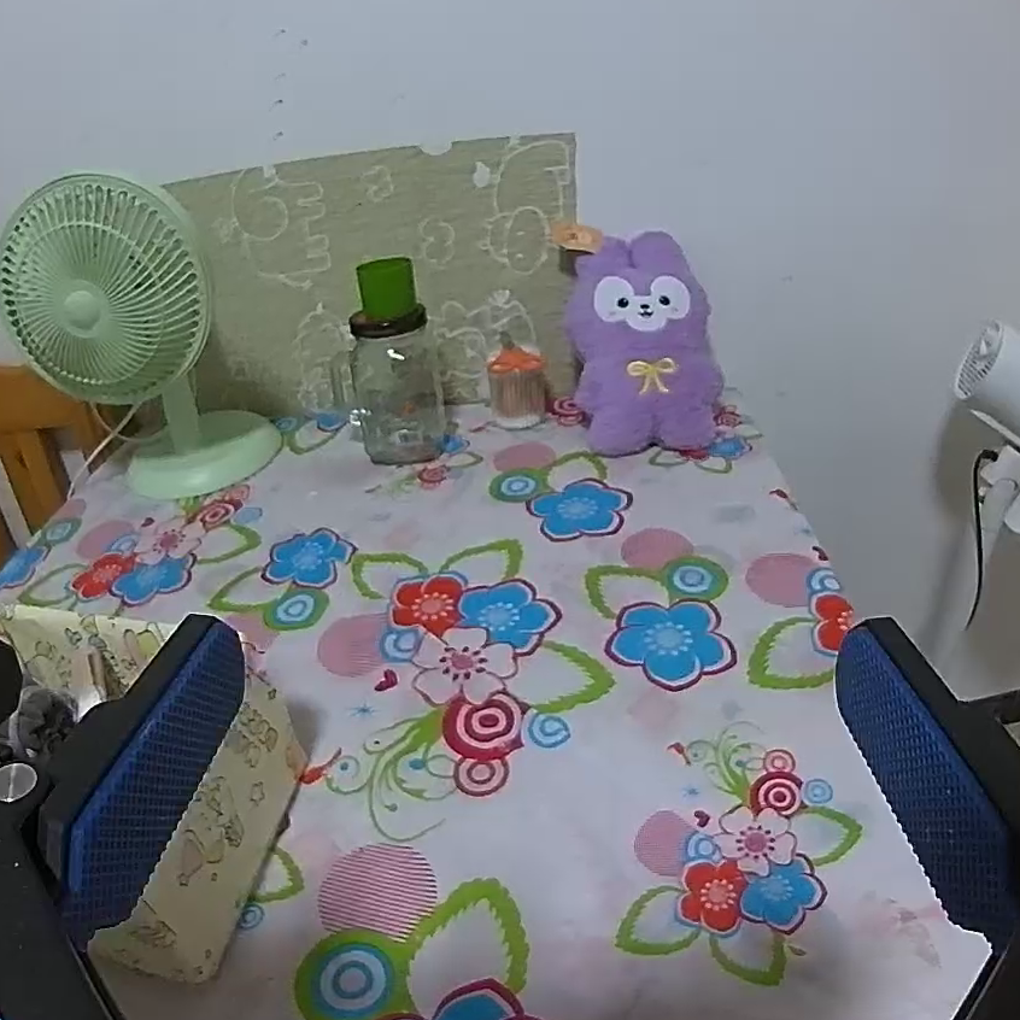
Comparing the purple plush rabbit located at column 634, row 321 with the green fan located at column 98, row 265, the nearer to the camera is the green fan.
The actual distance between the purple plush rabbit located at column 634, row 321 and the green fan located at column 98, row 265 is close to 47.1 centimetres.
Side to side, the width of the purple plush rabbit located at column 634, row 321 is about 12.2 centimetres.
